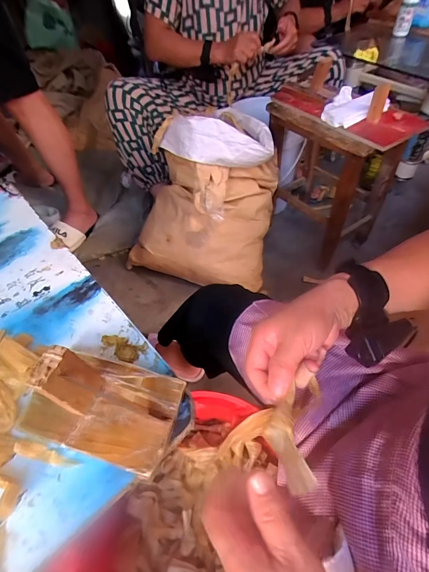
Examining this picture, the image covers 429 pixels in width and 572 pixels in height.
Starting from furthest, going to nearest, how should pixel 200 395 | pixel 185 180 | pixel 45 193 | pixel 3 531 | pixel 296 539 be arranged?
pixel 45 193 > pixel 185 180 > pixel 200 395 > pixel 3 531 > pixel 296 539

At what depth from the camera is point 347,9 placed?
1.275 meters

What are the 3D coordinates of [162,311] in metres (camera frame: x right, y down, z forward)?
(-0.168, 0.083, 1.030)

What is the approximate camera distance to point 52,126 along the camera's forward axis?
946 mm

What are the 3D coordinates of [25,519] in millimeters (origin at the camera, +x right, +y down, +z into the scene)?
(-163, 202, 276)

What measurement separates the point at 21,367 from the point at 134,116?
921mm

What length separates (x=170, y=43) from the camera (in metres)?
1.012

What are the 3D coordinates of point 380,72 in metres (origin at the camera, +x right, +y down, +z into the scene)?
(0.584, -0.749, 1.124)

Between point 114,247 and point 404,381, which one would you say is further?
point 114,247

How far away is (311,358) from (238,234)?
70.3cm

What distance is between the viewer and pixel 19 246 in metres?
0.502

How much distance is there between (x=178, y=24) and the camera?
1020mm

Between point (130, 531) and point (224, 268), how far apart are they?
66.1cm

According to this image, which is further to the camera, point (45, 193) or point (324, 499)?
point (45, 193)

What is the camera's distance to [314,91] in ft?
2.781

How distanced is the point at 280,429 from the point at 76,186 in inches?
42.82

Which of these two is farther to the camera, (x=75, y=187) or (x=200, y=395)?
(x=75, y=187)

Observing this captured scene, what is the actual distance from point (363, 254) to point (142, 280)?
2.737ft

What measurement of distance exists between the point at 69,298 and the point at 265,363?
0.279m

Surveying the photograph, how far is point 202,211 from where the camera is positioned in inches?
35.43

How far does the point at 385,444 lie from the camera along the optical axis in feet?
0.988

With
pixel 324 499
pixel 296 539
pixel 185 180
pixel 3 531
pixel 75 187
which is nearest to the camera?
pixel 296 539

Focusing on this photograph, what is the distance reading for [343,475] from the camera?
314mm
